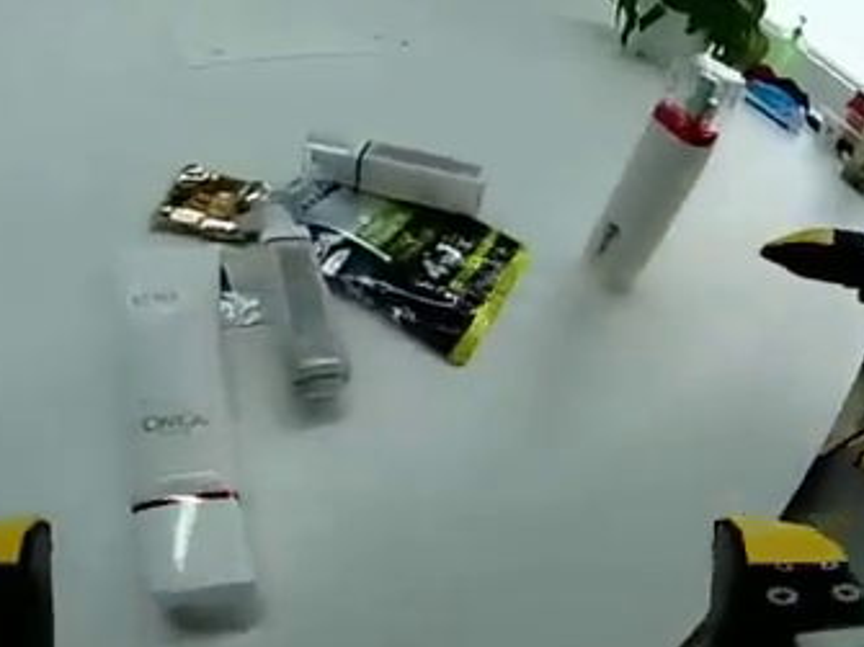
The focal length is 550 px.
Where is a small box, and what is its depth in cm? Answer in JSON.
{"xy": [388, 171], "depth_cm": 35.0}
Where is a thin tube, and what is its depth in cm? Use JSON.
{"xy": [305, 323], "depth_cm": 24.2}
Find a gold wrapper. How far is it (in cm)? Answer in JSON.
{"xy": [212, 202], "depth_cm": 33.1}
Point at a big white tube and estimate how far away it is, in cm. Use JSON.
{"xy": [174, 452], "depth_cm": 18.4}
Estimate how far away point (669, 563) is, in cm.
21.5
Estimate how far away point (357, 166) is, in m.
0.35
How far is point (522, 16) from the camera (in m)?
0.89
